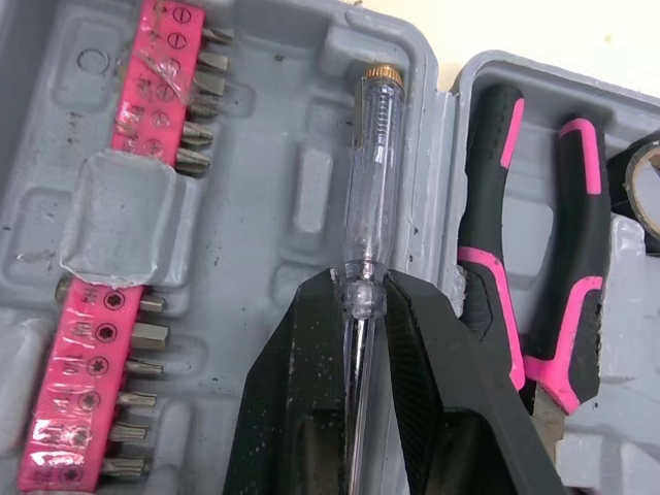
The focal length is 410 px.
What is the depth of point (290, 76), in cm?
12.5
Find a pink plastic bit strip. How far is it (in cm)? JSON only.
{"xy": [74, 411], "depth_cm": 9.1}
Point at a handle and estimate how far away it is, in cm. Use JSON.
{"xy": [564, 339], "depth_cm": 12.0}
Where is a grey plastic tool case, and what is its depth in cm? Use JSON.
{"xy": [269, 219], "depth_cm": 11.7}
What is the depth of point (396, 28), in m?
0.117
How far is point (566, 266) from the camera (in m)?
0.129
